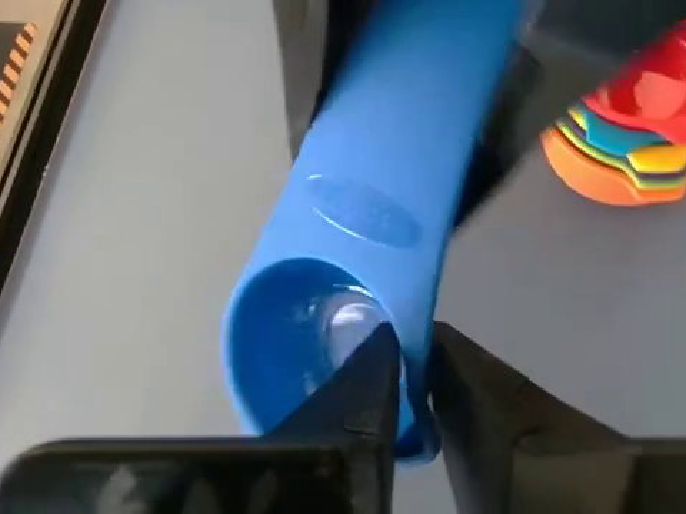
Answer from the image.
1. Which has the larger distance to the camera, the spot at (266,179) or the blue measuring cup near (368,214)?
1: the blue measuring cup near (368,214)
2: the spot at (266,179)
2
2. How far back from the lens is the spot at (542,230)?
1: 12.3 centimetres
2: 22.8 centimetres
3: 42.2 centimetres
4: 78.0 centimetres
2
3. So how far is the spot at (126,119) from the blue measuring cup near (368,214)?
1: 16.4 centimetres
2: 31.6 centimetres
2
4. Is it the case that the spot at (303,259) is closer to the camera than the spot at (126,119)?
1: No
2: Yes
2
5. What is the direct line distance between the spot at (57,206) and the spot at (506,122)?
1: 36.4 centimetres
2: 59.3 centimetres
3: 22.3 centimetres
1
6. Nearer to camera: the spot at (57,206), or the spot at (506,122)?
1: the spot at (506,122)
2: the spot at (57,206)
1
